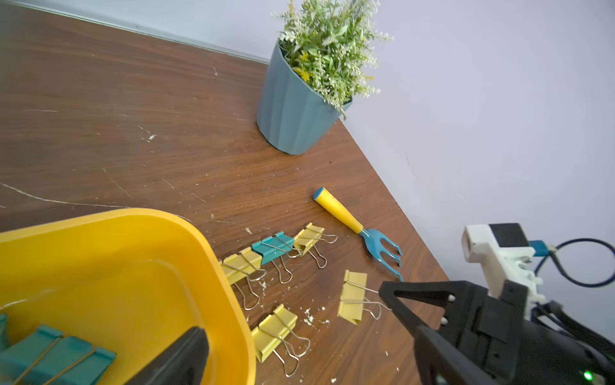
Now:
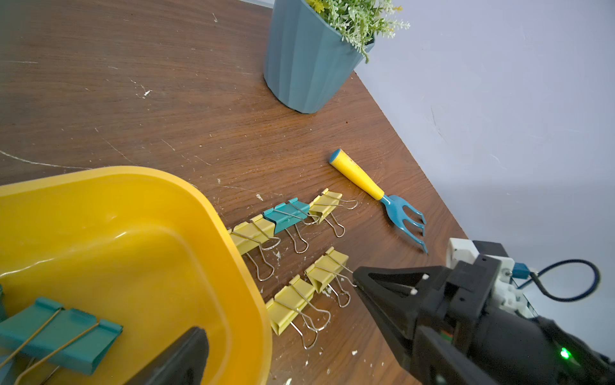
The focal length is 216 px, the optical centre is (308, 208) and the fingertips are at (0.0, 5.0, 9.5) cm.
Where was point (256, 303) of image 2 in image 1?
[242, 331]
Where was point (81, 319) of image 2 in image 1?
[78, 346]
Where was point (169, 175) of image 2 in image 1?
[170, 215]
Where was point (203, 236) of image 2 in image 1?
[196, 268]
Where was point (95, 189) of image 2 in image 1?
[105, 227]
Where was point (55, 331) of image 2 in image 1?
[54, 358]
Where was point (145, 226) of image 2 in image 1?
[143, 258]
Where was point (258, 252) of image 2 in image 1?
[246, 283]
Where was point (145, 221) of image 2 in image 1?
[144, 253]
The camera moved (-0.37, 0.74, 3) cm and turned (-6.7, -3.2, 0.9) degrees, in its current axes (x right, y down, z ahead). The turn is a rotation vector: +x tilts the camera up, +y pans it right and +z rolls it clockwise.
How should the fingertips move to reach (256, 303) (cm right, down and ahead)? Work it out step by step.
Same point in image 1: (242, 331)
Lens distortion: small
Without the rotation = (242, 331) rotated by (6.7, 3.2, -0.9) degrees = (260, 299)
Disparity in x = 260 - 256 = 4 px, too small to triangulate
Estimated depth ≈ 14.1 cm
Right of the camera ≈ -3.4 cm
Down from the camera ≈ 5.8 cm
Offset = (right, down, depth) - fingertips = (-3.4, 5.8, 14.1) - (0.0, 5.0, 9.5) = (-3.4, 0.8, 4.6) cm
Between the fingers? no
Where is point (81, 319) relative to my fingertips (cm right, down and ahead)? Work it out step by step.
Same point in image 1: (78, 346)
Lens distortion: small
Without the rotation = (78, 346) rotated by (6.7, 3.2, -0.9) degrees = (117, 310)
Disparity in x = 117 - 81 = 36 px
Pixels from centre = 117 - 308 = -191 px
Depth = (focal length * move right - pixels from centre * move ahead) / disparity = (216 * (-0.37) - (-191) * 3) / 36 = (-79.92 - (-573)) / 36 = 493.08 / 36 = 13.7 cm
Right of the camera ≈ -14.5 cm
Down from the camera ≈ 6.5 cm
Offset = (right, down, depth) - fingertips = (-14.5, 6.5, 13.7) - (0.0, 5.0, 9.5) = (-14.5, 1.5, 4.2) cm
Between the fingers? no
